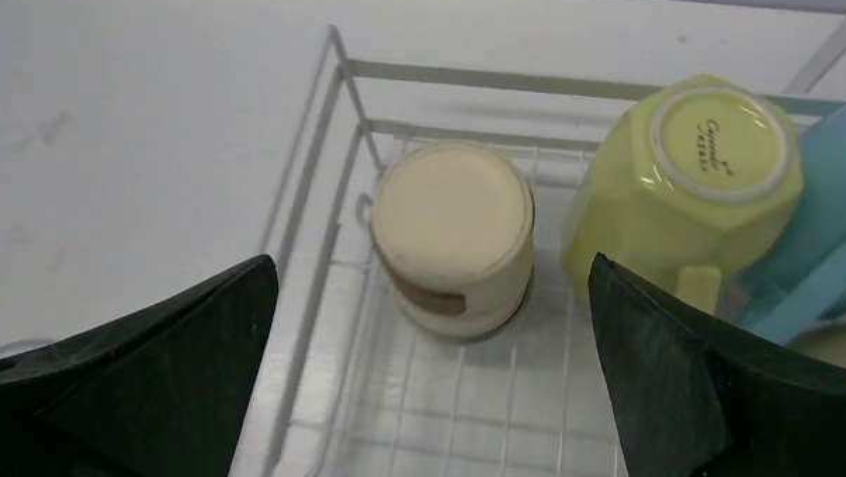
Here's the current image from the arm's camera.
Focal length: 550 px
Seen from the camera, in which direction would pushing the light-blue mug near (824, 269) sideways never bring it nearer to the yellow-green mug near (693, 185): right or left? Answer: right
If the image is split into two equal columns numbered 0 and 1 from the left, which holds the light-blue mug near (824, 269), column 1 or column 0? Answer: column 1
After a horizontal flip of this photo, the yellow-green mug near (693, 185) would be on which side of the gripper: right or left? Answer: left
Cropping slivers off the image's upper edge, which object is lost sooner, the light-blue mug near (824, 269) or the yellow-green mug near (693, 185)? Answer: the yellow-green mug
